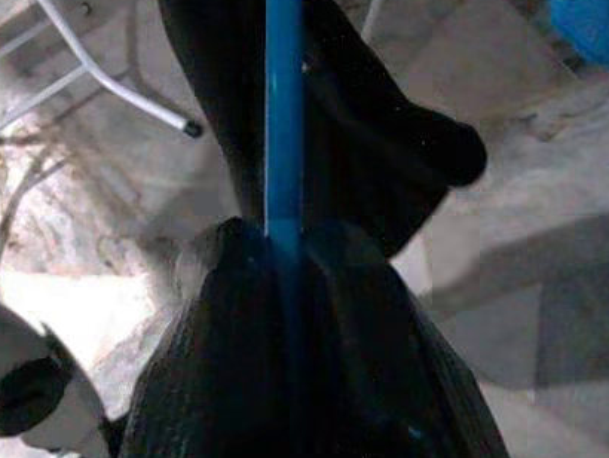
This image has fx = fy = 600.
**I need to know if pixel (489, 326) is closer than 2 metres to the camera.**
Yes.

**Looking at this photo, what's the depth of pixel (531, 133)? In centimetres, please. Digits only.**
97.7

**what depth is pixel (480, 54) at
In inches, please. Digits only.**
42.5

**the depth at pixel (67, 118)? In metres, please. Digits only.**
1.195

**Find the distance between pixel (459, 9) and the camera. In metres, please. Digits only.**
1.150

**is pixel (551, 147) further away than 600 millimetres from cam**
Yes.

